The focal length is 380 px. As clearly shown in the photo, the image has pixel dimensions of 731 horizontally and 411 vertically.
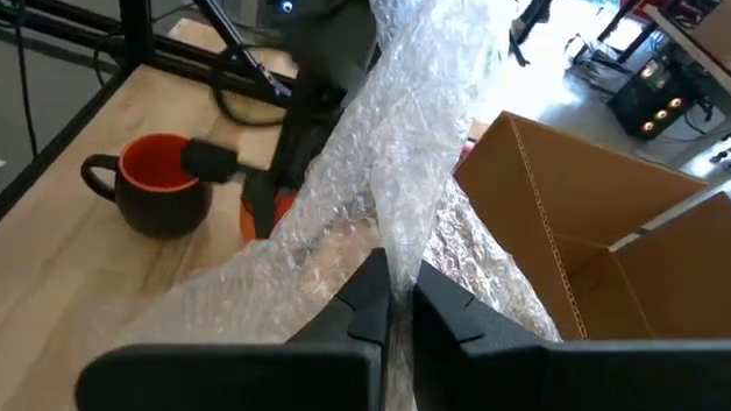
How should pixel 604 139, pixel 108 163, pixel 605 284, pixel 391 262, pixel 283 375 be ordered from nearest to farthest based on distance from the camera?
pixel 283 375, pixel 391 262, pixel 108 163, pixel 605 284, pixel 604 139

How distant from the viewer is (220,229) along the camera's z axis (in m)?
0.426

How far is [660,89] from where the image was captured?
7.784ft

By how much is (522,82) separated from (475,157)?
2499 mm

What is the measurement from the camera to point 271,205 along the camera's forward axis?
0.949 feet

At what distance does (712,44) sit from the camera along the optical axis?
185.0cm

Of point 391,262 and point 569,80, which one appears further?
point 569,80

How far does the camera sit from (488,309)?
7.0 cm

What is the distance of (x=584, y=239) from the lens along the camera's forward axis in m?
0.454

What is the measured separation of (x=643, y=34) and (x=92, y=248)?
11.450 ft

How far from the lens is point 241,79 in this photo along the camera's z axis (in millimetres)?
527

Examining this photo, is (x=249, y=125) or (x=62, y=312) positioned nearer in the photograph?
(x=62, y=312)

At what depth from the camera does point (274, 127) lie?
0.528 m

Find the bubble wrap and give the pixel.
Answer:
(399, 234)

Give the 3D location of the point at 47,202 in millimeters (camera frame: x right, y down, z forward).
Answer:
(-342, -4, 403)

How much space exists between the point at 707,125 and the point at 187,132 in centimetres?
329.4

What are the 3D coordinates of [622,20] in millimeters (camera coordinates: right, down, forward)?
(1938, -1398, 2811)

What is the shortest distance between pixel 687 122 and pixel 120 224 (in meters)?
3.334
